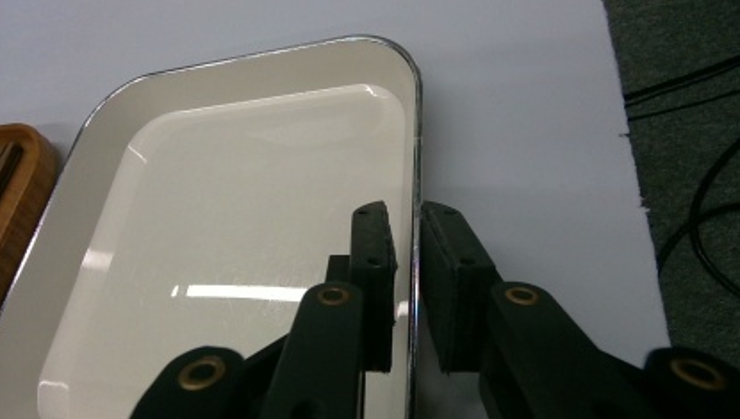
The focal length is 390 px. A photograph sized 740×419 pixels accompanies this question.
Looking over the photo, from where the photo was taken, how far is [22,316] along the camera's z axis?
14.0cm

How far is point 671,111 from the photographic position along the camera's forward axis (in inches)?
28.97

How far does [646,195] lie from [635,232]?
723mm

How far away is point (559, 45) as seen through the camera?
0.136 metres

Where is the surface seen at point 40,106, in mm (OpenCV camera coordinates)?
(-190, -59, 220)

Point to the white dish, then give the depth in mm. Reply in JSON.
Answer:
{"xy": [241, 202], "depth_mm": 148}

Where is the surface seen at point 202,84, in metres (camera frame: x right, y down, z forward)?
(-0.071, -0.053, 0.164)

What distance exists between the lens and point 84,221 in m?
0.161

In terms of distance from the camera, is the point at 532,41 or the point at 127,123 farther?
the point at 127,123

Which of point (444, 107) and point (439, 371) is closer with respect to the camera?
point (439, 371)

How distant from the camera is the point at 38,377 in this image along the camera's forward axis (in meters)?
0.140

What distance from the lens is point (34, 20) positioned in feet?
0.871

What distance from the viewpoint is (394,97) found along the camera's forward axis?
144mm

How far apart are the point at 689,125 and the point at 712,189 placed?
0.437 feet

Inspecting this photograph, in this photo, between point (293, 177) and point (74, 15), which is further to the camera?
point (74, 15)

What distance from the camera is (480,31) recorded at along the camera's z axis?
0.489ft

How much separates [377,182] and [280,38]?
9.7 centimetres

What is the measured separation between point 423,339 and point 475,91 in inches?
3.55
